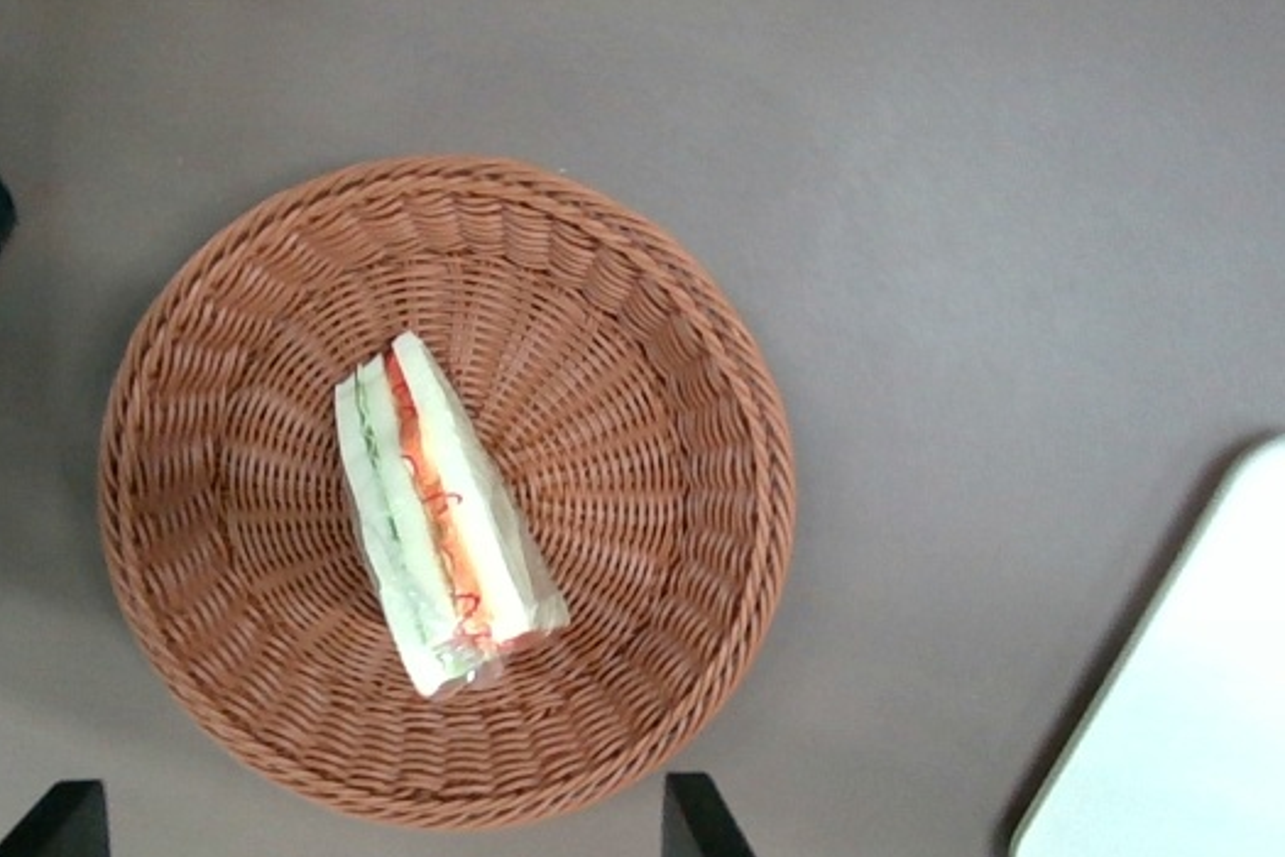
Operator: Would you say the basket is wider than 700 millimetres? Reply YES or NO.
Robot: NO
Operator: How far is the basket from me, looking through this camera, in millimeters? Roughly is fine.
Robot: 424 millimetres
